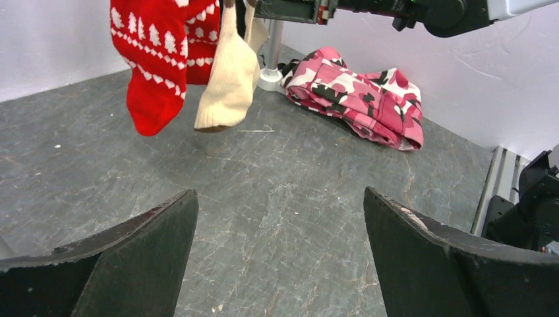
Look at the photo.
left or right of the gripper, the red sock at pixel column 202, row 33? left
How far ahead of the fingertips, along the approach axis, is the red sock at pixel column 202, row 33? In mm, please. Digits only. 202
